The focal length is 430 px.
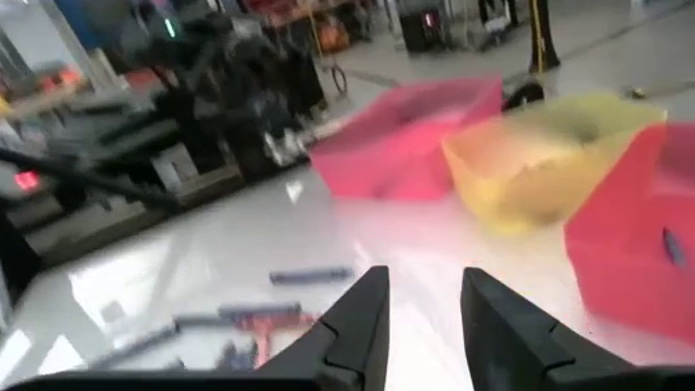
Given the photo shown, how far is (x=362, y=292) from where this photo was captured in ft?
0.282

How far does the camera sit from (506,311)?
0.246 ft

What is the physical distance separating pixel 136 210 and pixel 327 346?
725 mm

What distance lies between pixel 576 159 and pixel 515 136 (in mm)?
111

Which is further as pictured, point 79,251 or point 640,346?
point 79,251

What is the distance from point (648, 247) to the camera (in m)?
0.320

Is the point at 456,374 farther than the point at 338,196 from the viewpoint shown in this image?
No

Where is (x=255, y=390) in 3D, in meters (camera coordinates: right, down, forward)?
(-0.008, 0.016, 0.036)

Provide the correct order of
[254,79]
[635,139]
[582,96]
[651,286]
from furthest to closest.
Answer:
[254,79] → [582,96] → [635,139] → [651,286]

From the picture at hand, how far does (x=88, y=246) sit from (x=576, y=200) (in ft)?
2.233

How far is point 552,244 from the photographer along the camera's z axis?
362mm

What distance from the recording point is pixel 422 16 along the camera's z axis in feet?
12.829

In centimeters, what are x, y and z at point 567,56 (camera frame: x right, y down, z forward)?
(139.1, -87.6, 265.1)

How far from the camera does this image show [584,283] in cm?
28.0

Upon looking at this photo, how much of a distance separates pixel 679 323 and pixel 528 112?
289 millimetres

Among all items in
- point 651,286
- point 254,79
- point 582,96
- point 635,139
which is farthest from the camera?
point 254,79

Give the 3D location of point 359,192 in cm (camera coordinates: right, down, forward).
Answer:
(1.7, -0.3, 56.1)

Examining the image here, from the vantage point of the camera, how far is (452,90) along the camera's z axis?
0.645 metres

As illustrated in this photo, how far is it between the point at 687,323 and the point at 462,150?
0.281 metres

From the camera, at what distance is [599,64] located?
7.864 ft

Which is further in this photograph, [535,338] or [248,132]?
[248,132]

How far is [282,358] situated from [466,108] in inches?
24.73

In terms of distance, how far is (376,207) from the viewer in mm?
529
